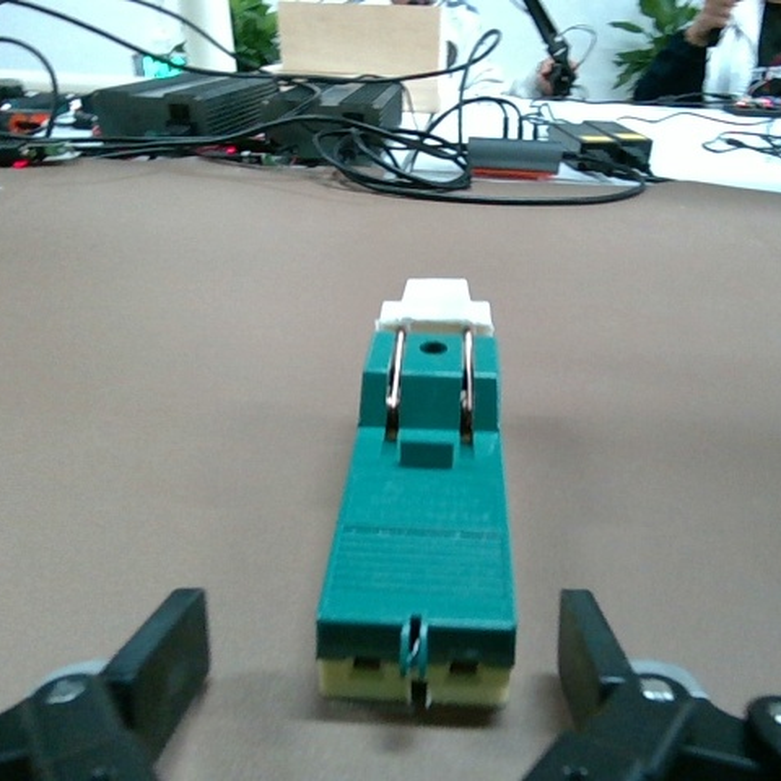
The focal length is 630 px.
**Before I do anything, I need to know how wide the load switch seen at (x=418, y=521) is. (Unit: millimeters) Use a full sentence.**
The width of the load switch seen at (x=418, y=521) is 43 mm.

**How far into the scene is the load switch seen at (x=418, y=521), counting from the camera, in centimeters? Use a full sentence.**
The load switch seen at (x=418, y=521) lies at roughly 15.6 cm from the camera.

